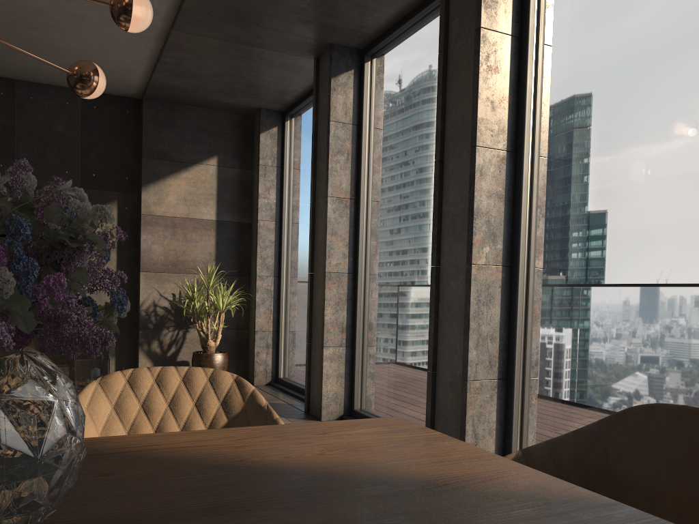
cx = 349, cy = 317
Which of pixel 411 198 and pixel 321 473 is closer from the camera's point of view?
pixel 321 473

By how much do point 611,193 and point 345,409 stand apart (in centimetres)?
289

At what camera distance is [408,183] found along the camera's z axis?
4.25m

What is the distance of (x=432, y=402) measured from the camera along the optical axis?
3.43 m

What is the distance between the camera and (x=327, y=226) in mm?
4810

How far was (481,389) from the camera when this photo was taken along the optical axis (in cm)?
316

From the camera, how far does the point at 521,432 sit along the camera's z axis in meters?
3.18

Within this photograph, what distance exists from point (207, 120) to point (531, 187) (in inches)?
177

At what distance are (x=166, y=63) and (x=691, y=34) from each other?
170 inches

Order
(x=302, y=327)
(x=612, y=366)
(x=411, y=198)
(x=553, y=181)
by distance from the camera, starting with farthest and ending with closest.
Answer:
(x=302, y=327) → (x=411, y=198) → (x=553, y=181) → (x=612, y=366)

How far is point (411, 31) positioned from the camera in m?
4.24

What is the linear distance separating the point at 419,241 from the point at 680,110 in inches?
76.5

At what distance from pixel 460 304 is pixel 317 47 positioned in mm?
2787

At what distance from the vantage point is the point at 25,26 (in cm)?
474

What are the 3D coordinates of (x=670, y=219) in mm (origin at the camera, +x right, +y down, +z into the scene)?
(1284, -391, 2409)

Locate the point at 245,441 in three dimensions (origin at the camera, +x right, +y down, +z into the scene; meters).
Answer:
(-0.18, 0.21, 1.04)

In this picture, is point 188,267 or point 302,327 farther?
point 188,267

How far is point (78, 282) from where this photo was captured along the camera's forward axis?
0.62 meters

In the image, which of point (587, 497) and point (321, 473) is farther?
point (321, 473)

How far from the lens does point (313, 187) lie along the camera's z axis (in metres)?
5.10

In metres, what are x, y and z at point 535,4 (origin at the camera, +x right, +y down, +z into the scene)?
(0.96, -1.62, 3.12)

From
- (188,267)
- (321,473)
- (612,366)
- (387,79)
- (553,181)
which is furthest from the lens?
(188,267)

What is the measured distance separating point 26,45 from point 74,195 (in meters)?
5.53
